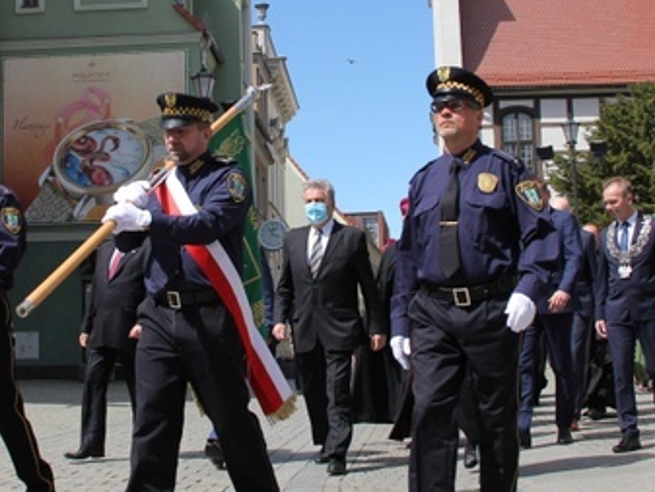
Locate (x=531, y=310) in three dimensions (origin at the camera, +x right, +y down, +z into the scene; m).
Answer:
(0.78, 0.24, 4.84)

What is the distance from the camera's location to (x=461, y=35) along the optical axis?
2096 inches

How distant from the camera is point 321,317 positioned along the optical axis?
28.8 feet

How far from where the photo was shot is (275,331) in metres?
9.25

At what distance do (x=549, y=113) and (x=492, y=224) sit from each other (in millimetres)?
45340

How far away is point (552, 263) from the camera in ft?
16.3

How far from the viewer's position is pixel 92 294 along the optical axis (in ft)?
29.9

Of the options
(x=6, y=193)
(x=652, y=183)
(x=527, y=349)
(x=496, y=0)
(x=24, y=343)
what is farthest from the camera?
(x=496, y=0)

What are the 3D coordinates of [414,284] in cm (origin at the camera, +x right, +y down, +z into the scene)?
(37, 16, 527)

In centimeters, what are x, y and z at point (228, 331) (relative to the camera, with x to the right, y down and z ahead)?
(-42, 36, 533)

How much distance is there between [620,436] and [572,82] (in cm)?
4095

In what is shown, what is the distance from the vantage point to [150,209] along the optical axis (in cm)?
525

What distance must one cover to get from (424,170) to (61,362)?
25.4 metres

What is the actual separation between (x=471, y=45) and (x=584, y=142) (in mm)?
7494

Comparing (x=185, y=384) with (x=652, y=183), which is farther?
(x=652, y=183)

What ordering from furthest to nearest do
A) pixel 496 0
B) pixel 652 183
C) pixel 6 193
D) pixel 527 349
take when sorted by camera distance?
pixel 496 0
pixel 652 183
pixel 527 349
pixel 6 193

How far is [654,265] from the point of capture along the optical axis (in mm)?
9591

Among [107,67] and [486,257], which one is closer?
[486,257]

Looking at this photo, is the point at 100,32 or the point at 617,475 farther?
the point at 100,32

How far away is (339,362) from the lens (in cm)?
865

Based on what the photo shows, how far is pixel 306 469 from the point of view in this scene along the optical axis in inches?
327

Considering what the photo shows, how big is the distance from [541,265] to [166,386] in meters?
1.62

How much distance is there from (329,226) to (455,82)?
3780 mm
